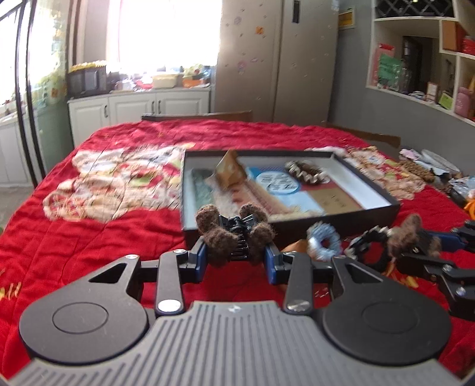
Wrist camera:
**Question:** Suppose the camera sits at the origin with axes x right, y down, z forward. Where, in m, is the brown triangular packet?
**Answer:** (-0.007, -0.025, 0.339)

